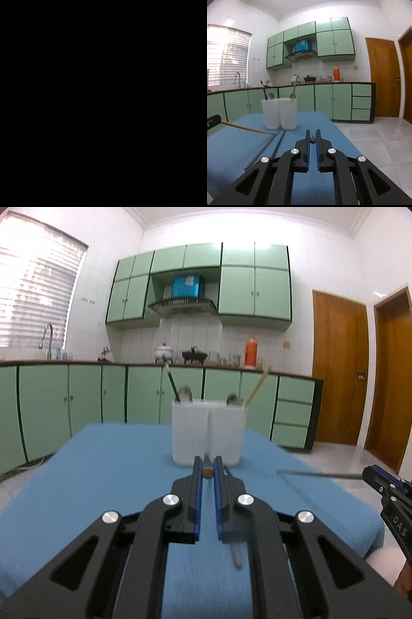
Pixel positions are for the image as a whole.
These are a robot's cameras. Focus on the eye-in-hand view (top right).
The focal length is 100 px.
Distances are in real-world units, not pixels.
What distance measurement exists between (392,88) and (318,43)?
80.55 inches

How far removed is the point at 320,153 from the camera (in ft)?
0.24

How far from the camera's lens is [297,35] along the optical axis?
1.99m

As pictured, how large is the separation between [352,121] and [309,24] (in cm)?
245.4

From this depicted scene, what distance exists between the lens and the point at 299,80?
2344 mm

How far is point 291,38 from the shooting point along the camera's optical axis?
206.8 centimetres

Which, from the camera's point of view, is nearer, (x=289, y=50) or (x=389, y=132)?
(x=389, y=132)

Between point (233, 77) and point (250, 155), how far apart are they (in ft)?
7.09

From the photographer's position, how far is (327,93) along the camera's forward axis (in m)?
1.83

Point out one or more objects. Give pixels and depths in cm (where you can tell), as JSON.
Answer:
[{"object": "dark grey chopstick", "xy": [313, 139]}, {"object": "blue tabletop", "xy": [233, 142], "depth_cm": 24.1}]

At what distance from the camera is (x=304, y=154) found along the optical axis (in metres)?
0.07

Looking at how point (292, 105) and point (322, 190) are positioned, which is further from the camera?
point (292, 105)

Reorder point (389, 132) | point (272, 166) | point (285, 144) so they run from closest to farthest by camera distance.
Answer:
point (272, 166) < point (285, 144) < point (389, 132)

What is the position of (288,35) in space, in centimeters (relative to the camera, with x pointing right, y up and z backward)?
(-56.7, 180.1, -208.3)

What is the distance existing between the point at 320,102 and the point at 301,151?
1.85 meters

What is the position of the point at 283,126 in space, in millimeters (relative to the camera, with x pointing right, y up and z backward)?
(-108, -94, -375)

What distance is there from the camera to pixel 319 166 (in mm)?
59

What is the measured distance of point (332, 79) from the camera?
194.1 cm
